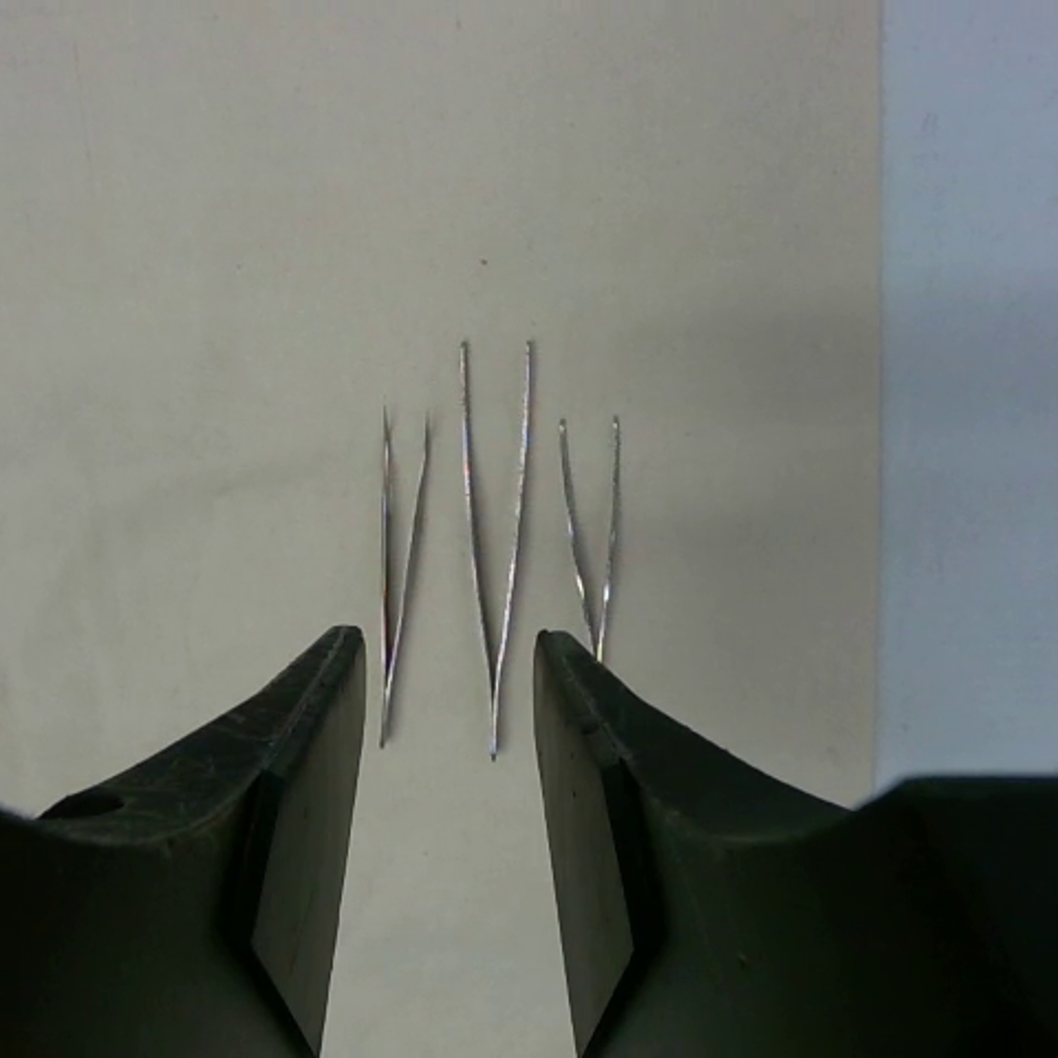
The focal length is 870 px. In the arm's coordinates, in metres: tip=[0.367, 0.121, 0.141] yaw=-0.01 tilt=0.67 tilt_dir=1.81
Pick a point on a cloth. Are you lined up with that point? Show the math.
Cloth: pixel (82, 331)
Going straight down, the gripper lands at: (522, 495)
Offset right in the picture ~ -0.151 m
Offset up in the picture ~ 0.051 m
Picture right, in the arm's axes = (cos(yaw), sin(yaw)) = (cos(-0.01), sin(-0.01)) = (1.000, -0.010)
Picture up, in the arm's axes = (-sin(yaw), cos(yaw)) = (0.010, 1.000)
Move = offset right * picture right + offset up * picture up = -0.151 * (1.000, -0.010) + 0.051 * (0.010, 1.000) = (-0.150, 0.053) m
Target = tip + move = (0.367, 0.121) + (-0.150, 0.053) = (0.217, 0.174) m
Distance to move = sqrt((-0.150)**2 + 0.053**2) = 0.159 m
Lined up (within 0.02 m)? 0.159 >= 0.02, so no
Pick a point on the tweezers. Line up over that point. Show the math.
Tweezers: pixel (514, 554)
Going straight down, the gripper lands at: (522, 495)
Offset right in the picture ~ -0.002 m
Offset up in the picture ~ -0.019 m
Picture right, in the arm's axes = (cos(yaw), sin(yaw)) = (cos(-0.01), sin(-0.01)) = (1.000, -0.010)
Picture up, in the arm's axes = (-sin(yaw), cos(yaw)) = (0.010, 1.000)
Move = offset right * picture right + offset up * picture up = -0.002 * (1.000, -0.010) + (-0.019) * (0.010, 1.000) = (-0.002, -0.019) m
Target = tip + move = (0.367, 0.121) + (-0.002, -0.019) = (0.365, 0.102) m
Distance to move = sqrt((-0.002)**2 + (-0.019)**2) = 0.019 m
Lined up to begin with (within 0.02 m)? 0.019 < 0.02, so yes
